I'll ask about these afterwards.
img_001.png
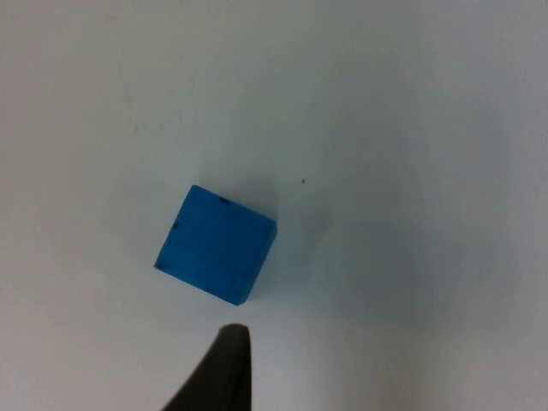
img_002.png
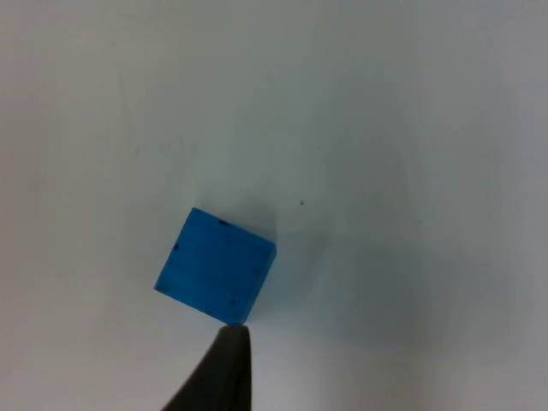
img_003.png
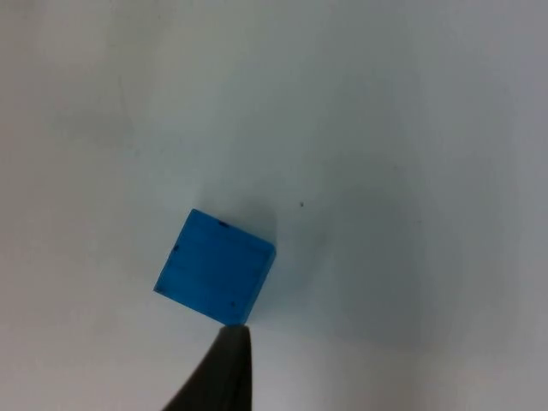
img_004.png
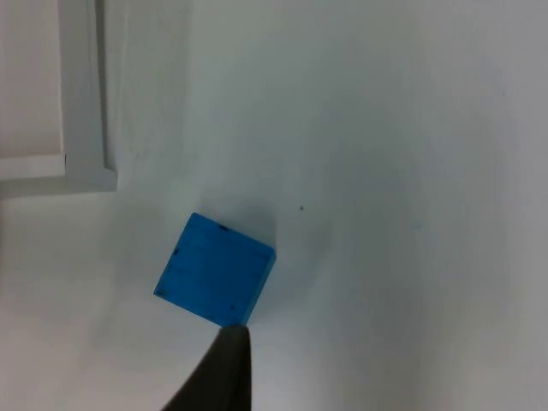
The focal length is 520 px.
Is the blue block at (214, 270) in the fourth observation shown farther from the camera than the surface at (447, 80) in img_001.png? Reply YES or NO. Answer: NO
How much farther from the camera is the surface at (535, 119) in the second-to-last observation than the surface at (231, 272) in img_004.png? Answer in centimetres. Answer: 5.3 centimeters
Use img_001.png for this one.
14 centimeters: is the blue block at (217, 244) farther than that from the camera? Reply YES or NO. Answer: YES
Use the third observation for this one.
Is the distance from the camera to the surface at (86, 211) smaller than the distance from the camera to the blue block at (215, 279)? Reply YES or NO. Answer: NO
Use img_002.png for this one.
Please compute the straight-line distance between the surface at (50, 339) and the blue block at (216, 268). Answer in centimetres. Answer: ~12.9 centimeters
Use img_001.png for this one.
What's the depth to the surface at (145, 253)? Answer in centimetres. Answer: ~33.0 centimeters
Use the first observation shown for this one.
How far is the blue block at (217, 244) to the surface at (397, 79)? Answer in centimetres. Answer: ~15.9 centimeters
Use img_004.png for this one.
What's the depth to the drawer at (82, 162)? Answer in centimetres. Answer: ~31.5 centimeters
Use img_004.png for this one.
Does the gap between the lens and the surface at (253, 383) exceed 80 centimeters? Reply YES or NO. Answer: NO
